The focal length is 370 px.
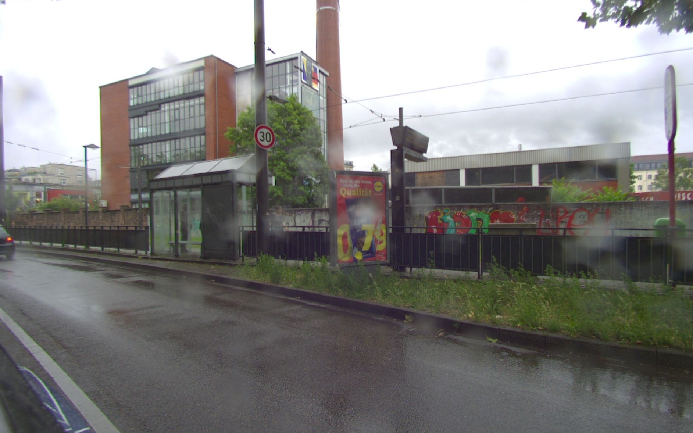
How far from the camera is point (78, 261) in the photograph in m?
14.1

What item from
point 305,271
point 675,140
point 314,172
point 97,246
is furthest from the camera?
point 314,172

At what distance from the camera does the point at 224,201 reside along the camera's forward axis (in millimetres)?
10652

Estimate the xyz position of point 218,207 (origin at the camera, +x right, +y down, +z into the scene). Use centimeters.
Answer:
(-378, -26, 1075)

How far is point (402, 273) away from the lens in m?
7.80

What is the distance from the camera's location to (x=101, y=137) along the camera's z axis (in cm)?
4571

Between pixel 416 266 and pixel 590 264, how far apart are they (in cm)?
307

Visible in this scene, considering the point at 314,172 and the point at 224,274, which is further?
the point at 314,172

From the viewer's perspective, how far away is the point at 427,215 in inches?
679

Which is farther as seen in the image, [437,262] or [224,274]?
[224,274]

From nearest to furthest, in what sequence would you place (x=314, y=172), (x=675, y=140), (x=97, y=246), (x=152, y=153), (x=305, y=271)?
(x=675, y=140) → (x=305, y=271) → (x=97, y=246) → (x=314, y=172) → (x=152, y=153)

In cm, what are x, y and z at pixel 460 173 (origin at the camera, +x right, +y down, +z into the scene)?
(711, -263, 2308)

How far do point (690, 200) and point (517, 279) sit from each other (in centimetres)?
1362

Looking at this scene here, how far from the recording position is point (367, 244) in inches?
292

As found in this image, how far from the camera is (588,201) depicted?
53.2 feet

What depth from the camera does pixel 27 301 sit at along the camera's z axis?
22.9 ft

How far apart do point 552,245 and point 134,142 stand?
4739 centimetres

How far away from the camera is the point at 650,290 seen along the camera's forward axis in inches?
195

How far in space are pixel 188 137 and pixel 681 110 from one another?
40.5 metres

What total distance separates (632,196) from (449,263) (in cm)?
1513

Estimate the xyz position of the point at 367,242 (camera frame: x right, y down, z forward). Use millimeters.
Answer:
(423, 513, 7434)

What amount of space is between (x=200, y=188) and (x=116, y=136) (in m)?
39.1
